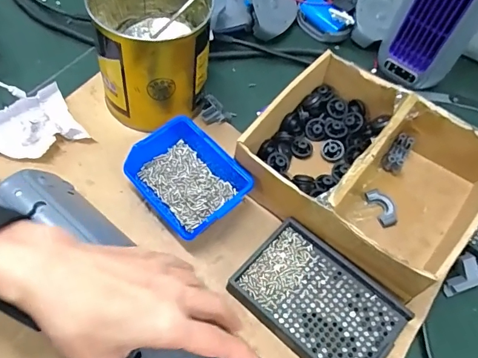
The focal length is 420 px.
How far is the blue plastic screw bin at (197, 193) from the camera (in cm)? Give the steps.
Edges: (148, 134), (225, 216)
Real span ≈ 11.1 cm
Span in the image = √((225 - 148)² + (216 - 134)²) = 112 px
Depth = focal length · real span / span in the image = 420 · 11.1 / 112 = 41.6 cm
